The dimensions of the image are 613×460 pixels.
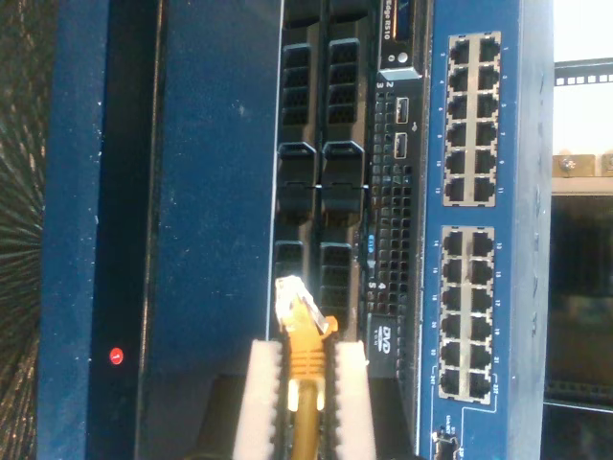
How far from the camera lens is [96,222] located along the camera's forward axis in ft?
1.29

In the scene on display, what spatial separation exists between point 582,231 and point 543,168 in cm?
56.9

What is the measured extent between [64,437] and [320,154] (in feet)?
0.80

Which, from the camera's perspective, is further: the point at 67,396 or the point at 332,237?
the point at 67,396

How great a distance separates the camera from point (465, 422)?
296mm

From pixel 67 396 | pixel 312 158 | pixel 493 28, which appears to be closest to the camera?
pixel 493 28

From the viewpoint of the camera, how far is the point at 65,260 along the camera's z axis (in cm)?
37.0

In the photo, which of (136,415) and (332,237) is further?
(136,415)

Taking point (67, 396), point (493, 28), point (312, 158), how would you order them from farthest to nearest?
1. point (67, 396)
2. point (312, 158)
3. point (493, 28)

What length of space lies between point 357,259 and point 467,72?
0.11m

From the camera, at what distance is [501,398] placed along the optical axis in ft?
0.95

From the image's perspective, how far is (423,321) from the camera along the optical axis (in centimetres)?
30.6

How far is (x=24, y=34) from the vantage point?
29.3cm

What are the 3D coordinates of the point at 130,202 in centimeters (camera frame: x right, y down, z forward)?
(-12.1, -1.7, 38.7)

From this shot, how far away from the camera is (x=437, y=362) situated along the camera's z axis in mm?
303

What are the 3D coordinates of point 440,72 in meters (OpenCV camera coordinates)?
(0.066, -0.081, 0.307)

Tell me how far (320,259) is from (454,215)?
2.96 inches

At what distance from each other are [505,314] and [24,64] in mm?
270

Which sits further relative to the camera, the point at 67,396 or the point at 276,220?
the point at 67,396

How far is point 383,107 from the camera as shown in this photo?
0.31 metres

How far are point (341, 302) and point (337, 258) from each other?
0.02 meters

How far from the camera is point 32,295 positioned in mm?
306

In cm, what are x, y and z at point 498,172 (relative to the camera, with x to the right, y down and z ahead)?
(9.3, -2.8, 29.5)
